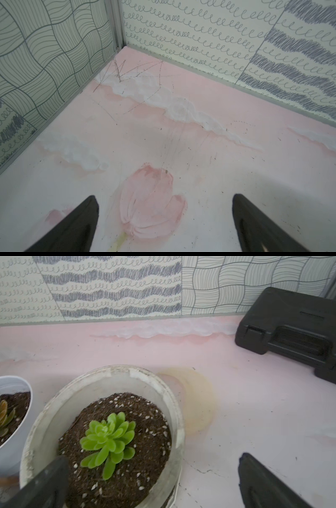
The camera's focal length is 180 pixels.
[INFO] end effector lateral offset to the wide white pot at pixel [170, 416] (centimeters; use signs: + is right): 2.1
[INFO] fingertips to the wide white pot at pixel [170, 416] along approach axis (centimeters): 8.8
